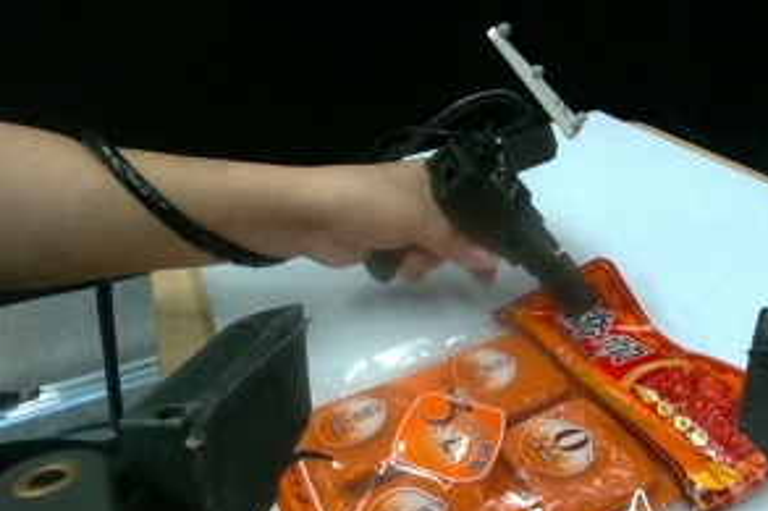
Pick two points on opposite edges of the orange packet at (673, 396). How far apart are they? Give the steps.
Physical size ≈ 14.6 cm
Edges: (587, 313), (765, 484)
Size in pixels = √((765 − 587)² + (484 − 313)²) = 247 px
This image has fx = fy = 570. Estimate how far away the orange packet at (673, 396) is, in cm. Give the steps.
Depth = focal length × physical size / size in pixels = 570 × 14.6 / 247 = 33.7 cm
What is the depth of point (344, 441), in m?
0.296
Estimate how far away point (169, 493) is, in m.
0.063
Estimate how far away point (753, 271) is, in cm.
42.4
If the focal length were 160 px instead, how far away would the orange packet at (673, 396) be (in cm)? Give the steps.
Depth = focal length × physical size / size in pixels = 160 × 14.6 / 247 = 9.5 cm
